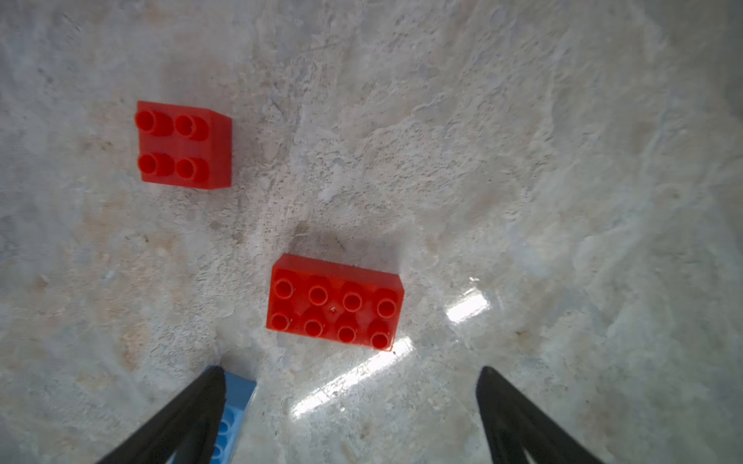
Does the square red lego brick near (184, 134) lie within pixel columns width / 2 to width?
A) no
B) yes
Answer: A
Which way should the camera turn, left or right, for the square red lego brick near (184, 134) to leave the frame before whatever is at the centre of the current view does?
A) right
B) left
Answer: A
